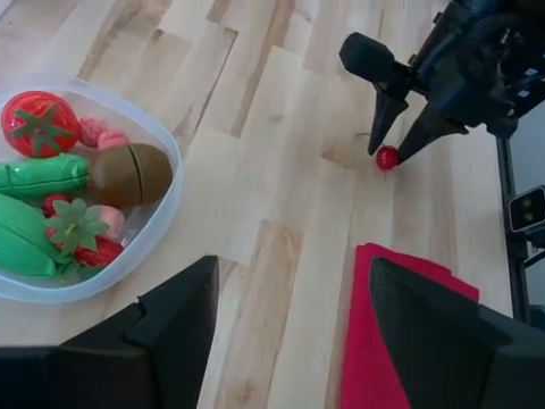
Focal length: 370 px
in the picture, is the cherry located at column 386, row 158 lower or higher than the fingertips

higher

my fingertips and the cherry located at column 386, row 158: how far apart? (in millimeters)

353

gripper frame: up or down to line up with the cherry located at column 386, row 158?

down

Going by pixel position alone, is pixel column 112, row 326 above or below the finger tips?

below

